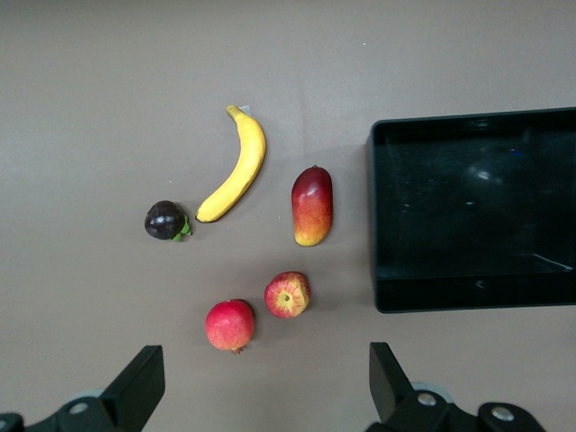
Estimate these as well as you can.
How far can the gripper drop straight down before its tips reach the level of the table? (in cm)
approx. 41.2 cm
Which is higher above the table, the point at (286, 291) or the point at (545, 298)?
the point at (545, 298)
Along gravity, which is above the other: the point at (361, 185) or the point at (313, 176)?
the point at (313, 176)
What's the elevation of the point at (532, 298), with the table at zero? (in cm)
approx. 9.4 cm
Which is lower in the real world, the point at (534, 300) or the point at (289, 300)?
the point at (289, 300)
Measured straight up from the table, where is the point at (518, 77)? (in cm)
approx. 0.0 cm
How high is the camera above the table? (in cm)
approx. 56.7 cm
